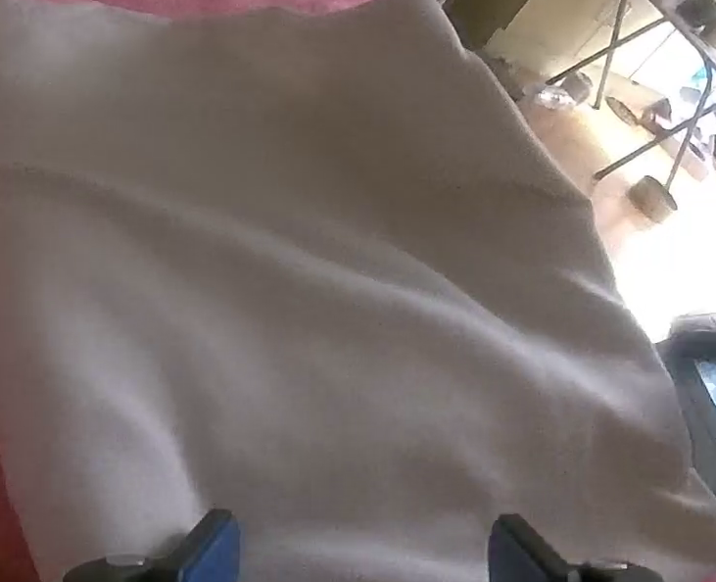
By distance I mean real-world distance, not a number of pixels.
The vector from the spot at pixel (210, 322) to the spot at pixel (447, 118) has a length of 12 cm.
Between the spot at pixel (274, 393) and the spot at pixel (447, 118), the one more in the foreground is the spot at pixel (274, 393).
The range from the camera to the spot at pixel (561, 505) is 19 cm.
